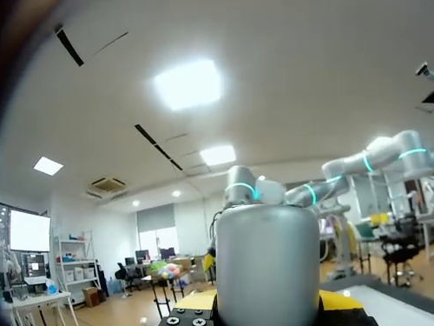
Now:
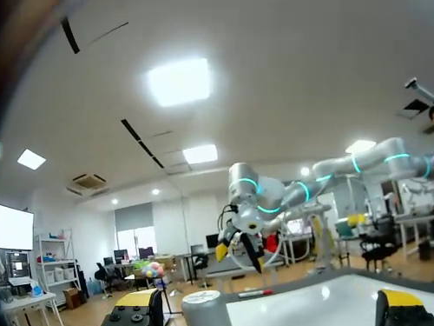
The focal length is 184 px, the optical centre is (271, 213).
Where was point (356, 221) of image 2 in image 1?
[379, 220]
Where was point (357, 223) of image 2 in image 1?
[380, 223]
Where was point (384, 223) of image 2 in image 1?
[407, 224]
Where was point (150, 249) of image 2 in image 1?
[172, 249]
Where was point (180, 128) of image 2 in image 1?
[195, 130]
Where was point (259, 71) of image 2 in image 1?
[269, 69]
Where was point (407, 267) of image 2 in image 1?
[429, 270]
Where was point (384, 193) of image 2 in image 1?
[408, 191]
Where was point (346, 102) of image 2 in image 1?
[363, 96]
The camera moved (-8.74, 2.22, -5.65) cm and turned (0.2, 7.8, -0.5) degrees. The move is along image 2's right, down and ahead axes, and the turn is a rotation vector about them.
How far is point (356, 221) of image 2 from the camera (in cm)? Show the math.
Same point in image 1: (379, 220)
Lens distortion: too large to triangulate
Depth ≈ 461.7 cm
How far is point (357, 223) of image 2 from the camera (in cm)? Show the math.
Same point in image 1: (380, 223)
Lens distortion: too large to triangulate
Depth ≈ 455.4 cm
